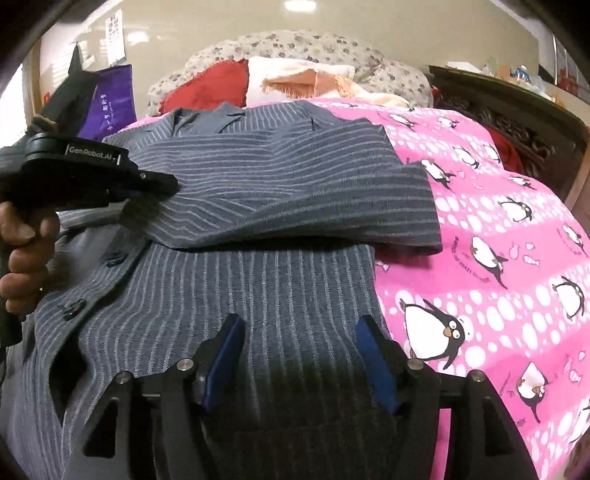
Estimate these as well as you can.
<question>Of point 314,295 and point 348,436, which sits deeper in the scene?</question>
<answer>point 314,295</answer>
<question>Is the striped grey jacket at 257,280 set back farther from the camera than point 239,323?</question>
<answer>yes</answer>
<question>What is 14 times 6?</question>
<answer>84</answer>
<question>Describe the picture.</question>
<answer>A striped grey garment lies partly folded on a pink penguin-print sheet, with black grippers in front and a hand holding one at the left.</answer>
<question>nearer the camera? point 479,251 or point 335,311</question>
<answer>point 335,311</answer>
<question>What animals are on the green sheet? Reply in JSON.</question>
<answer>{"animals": "penguins", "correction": "the sheet is pink, not green"}</answer>
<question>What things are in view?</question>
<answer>In view are a striped grey garment, a pink penguin-print sheet, a red cushion, folded cloths, a purple bag, dark carved wooden furniture, a hand and black grippers.</answer>
